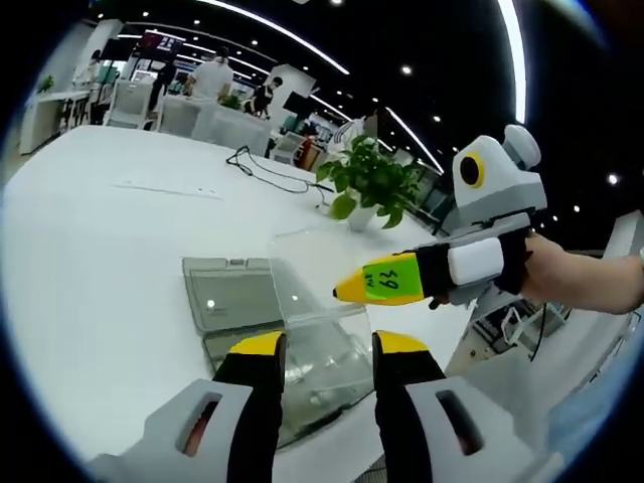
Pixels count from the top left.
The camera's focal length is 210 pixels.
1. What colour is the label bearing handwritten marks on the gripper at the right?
Bright green
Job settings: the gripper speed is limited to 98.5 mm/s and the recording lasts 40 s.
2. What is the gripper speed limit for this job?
The gripper speed limit is 98.5 mm/s.
3. Distance from camera: which is greater, the surface at (x=408, y=235) or the surface at (x=152, y=269)?
surface at (x=408, y=235)
4. What's the camera depth reading for the surface at (x=306, y=185), in cm?
95.1
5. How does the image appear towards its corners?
The corners are darkened by the rounded edge of a wide-angle lens view.
6. How far does the box located at (x=227, y=291) lie from the point of view of this shot, in cm?
23.2
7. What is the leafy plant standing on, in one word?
Table
8. What's the length of the vector from the surface at (x=334, y=279) to the surface at (x=188, y=289), in cm?
17.5
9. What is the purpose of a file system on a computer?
A file system organises how data is stored on and retrieved from a storage device.
